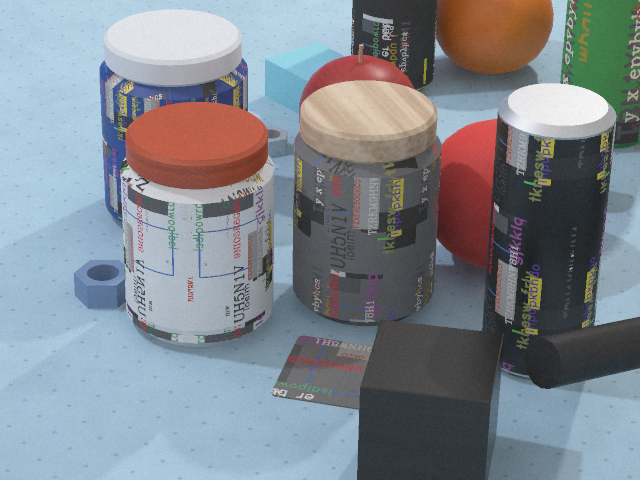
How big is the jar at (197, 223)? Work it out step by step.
Physical size ≈ 11.8 cm
Opposite edges: (197, 102), (197, 346)
Size in pixels = 346 - 102 = 244 px
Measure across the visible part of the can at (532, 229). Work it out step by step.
Physical size ≈ 5.2 cm
Opposite edges: (490, 225), (603, 238)
Size in pixels = √((603 - 490)² + (238 - 225)²) = 114 px
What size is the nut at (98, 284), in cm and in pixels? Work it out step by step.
Physical size ≈ 2.6 cm
Opposite edges: (74, 284), (124, 284)
Size in pixels = 124 - 74 = 50 px
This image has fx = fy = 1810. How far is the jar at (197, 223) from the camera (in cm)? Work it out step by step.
Depth = focal length · physical size / size in pixels = 1810 · 11.8 / 244 = 87.5 cm
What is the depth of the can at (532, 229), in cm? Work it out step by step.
Depth = focal length · physical size / size in pixels = 1810 · 5.2 / 114 = 82.6 cm
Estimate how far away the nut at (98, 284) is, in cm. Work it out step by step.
Depth = focal length · physical size / size in pixels = 1810 · 2.6 / 50 = 94.1 cm
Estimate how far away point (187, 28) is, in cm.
95.8
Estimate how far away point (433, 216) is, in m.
0.885
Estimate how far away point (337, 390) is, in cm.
84.7
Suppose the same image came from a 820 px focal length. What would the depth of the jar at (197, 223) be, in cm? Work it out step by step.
Depth = focal length · physical size / size in pixels = 820 · 11.8 / 244 = 39.7 cm
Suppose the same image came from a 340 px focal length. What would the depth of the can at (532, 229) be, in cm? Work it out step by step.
Depth = focal length · physical size / size in pixels = 340 · 5.2 / 114 = 15.5 cm
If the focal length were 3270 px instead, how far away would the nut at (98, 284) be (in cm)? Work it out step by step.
Depth = focal length · physical size / size in pixels = 3270 · 2.6 / 50 = 170.0 cm
